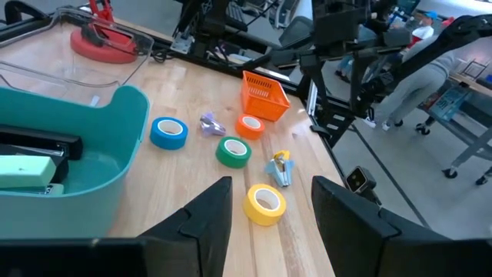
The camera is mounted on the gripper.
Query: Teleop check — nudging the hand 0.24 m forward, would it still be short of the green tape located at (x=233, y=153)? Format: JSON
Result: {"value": true}
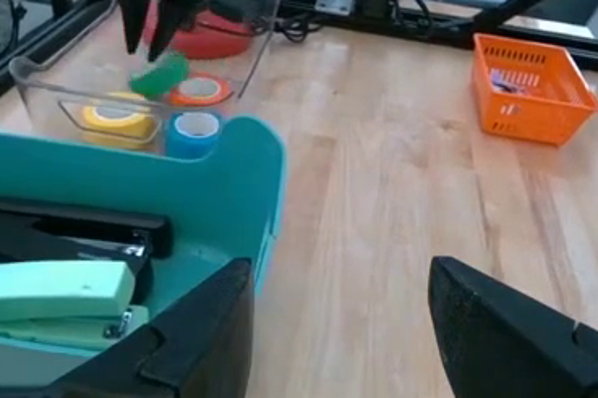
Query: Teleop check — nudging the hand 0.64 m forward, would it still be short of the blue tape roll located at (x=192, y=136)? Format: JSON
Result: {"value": false}
